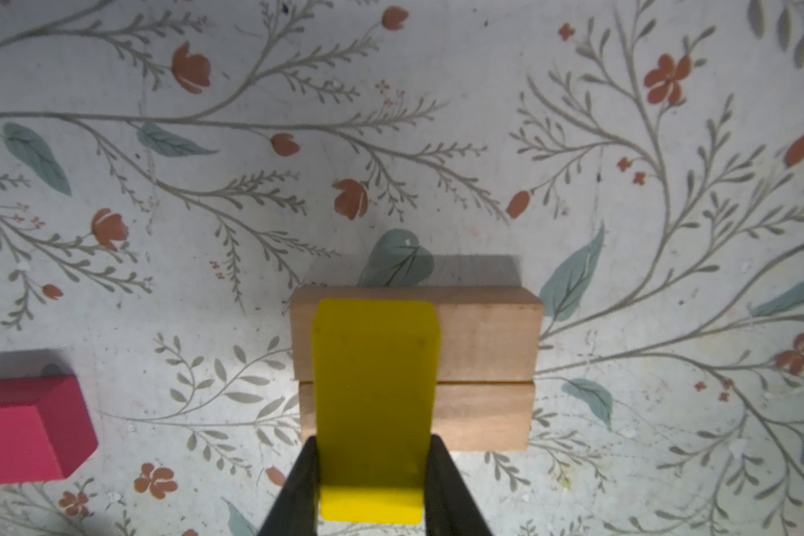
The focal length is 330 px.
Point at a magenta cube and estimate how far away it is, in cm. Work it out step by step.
Pixel: (19, 423)
Endpoints: (5, 380), (39, 481)
Apparent span = √((39 − 5)² + (481 − 380)²) = 107 px
True span ≈ 3.5 cm
Depth = focal length × true span ÷ apparent span = 330 × 3.5 ÷ 107 = 10.8 cm
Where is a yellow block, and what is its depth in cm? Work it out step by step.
Pixel: (376, 340)
Endpoints: (316, 410), (432, 413)
Apparent span = √((432 − 316)² + (413 − 410)²) = 116 px
True span ≈ 2.9 cm
Depth = focal length × true span ÷ apparent span = 330 × 2.9 ÷ 116 = 8.2 cm
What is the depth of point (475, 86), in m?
0.094
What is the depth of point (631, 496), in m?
0.132
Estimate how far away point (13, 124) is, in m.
0.096
